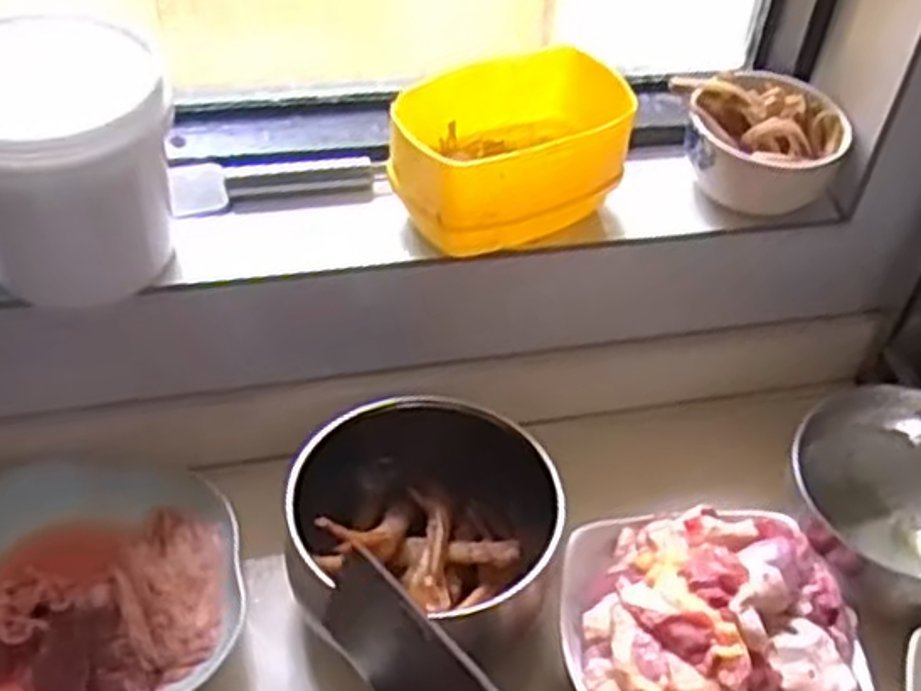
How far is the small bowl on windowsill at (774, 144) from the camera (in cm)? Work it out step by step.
Endpoints: (686, 138), (854, 138)
Real size: about 11.1 cm
Size in the image = 854 - 686 = 168 px
Focal length: about 1070 px
Distance = focal length * real size / size in the image = 1070 * 11.1 / 168 = 70.7 cm
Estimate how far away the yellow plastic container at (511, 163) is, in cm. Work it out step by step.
Endpoints: (389, 151), (628, 151)
Real size: about 14.6 cm
Size in the image = 628 - 389 = 239 px
Distance = focal length * real size / size in the image = 1070 * 14.6 / 239 = 65.4 cm
